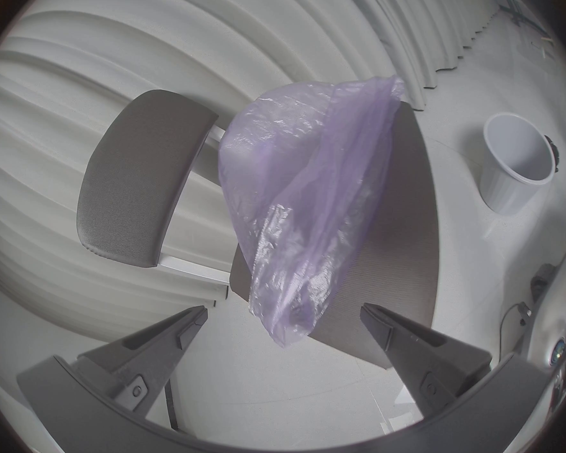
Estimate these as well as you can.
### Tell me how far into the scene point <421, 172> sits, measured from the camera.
16.0 cm

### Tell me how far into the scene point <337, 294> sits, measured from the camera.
18.1 cm

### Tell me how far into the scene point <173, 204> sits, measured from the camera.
30.2 cm

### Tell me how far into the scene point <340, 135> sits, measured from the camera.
18.1 cm

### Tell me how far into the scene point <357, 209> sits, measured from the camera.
16.1 cm

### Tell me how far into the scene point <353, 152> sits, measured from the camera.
16.1 cm

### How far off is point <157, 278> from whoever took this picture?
80.5 cm

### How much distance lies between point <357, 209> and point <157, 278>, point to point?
108.4 cm

